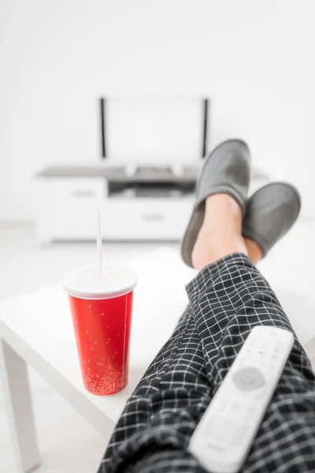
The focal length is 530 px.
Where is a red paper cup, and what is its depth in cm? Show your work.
Position in the image: (101, 324)
Endpoints: (94, 266), (106, 395)
Span in pixels = sqrt((106 - 94)^2 + (395 - 266)^2) = 130 px
Actual span: about 16.9 cm
Depth = focal length * actual span / span in pixels = 530 * 16.9 / 130 = 68.9 cm
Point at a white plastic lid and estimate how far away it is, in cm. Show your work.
Position in the image: (98, 284)
Endpoints: (64, 284), (136, 279)
Span in pixels = sqrt((136 - 64)^2 + (284 - 279)^2) = 72 px
Actual span: about 9.3 cm
Depth = focal length * actual span / span in pixels = 530 * 9.3 / 72 = 68.5 cm
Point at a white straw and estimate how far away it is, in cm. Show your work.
Position in the image: (99, 243)
Endpoints: (98, 208), (101, 277)
Span in pixels = sqrt((101 - 98)^2 + (277 - 208)^2) = 69 px
Actual span: about 8.8 cm
Depth = focal length * actual span / span in pixels = 530 * 8.8 / 69 = 67.6 cm
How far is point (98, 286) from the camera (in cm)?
67.0
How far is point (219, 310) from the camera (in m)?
0.751
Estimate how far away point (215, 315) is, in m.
0.747
